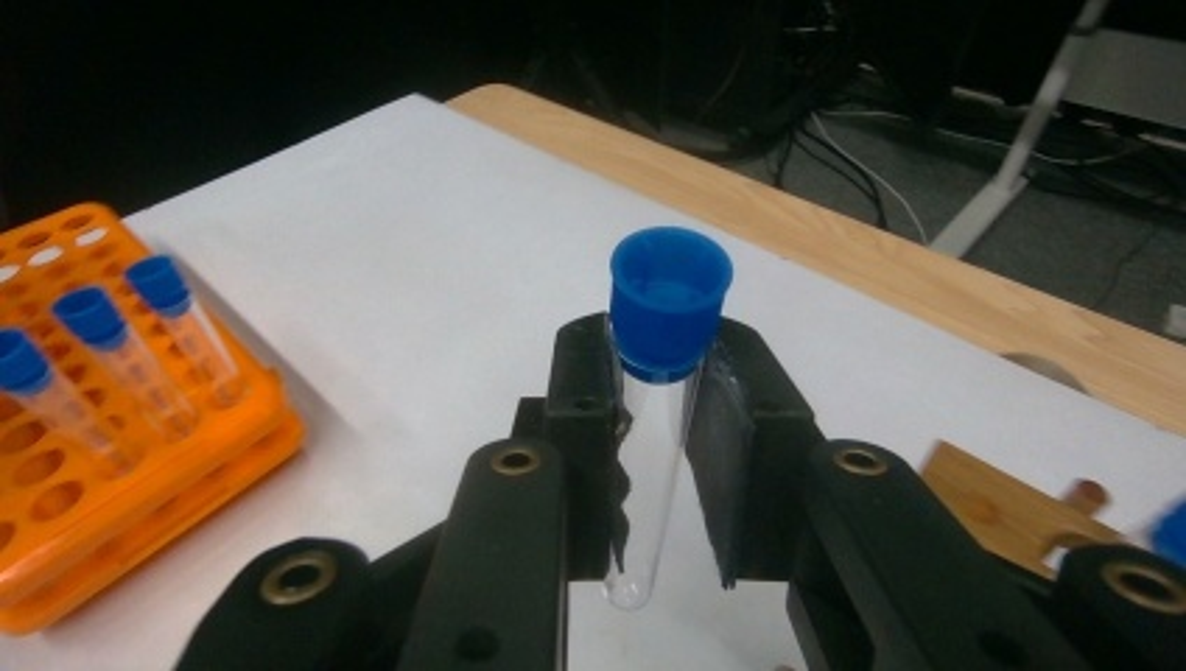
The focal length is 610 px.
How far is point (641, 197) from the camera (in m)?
0.45
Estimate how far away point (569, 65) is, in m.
1.54
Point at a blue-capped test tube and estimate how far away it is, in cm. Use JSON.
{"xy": [155, 278], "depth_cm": 21.5}
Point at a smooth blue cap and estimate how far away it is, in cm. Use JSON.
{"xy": [669, 264], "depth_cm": 6.9}
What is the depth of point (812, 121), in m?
1.85
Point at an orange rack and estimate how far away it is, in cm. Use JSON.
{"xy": [88, 524], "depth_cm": 22.2}
